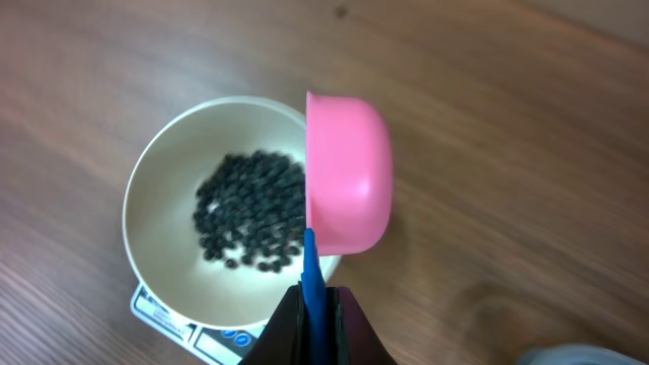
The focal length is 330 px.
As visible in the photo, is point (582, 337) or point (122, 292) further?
point (122, 292)

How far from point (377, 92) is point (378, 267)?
0.590 feet

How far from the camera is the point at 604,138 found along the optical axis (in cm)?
31.8

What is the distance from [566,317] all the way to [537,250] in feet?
0.205

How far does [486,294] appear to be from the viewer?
0.306 m

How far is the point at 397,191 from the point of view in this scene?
0.330 metres

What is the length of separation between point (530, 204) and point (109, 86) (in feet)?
1.562

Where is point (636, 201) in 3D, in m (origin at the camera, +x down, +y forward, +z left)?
(0.018, 0.306, -0.296)

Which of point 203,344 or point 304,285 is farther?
point 203,344

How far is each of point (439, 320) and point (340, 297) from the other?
267mm

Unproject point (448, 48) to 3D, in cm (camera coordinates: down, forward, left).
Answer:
(-14.3, 34.9, -13.6)

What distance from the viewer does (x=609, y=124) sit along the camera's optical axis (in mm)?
320

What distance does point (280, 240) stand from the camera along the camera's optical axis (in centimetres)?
29.2

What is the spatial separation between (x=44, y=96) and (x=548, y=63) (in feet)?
1.867

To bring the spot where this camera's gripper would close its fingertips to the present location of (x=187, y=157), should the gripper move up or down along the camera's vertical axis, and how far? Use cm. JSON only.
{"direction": "up", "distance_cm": 5.6}

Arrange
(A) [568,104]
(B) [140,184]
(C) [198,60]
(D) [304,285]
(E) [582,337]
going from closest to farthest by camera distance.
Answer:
(D) [304,285]
(B) [140,184]
(E) [582,337]
(A) [568,104]
(C) [198,60]

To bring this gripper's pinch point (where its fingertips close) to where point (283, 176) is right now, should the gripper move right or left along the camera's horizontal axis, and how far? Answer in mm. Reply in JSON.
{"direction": "left", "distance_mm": 33}

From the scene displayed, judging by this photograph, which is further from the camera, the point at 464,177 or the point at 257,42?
the point at 257,42

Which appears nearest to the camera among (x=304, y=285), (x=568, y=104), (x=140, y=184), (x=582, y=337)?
(x=304, y=285)

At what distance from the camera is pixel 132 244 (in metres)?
0.244

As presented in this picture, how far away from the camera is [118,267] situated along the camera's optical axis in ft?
1.137

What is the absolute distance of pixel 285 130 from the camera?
0.272 meters

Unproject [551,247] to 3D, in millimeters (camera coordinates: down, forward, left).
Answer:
(62, 307, -217)

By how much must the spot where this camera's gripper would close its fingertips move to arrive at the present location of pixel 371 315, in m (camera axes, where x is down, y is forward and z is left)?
(0.093, 0.218, -0.048)

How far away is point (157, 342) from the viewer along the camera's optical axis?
330 mm

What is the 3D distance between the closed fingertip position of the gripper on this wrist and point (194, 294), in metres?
0.196
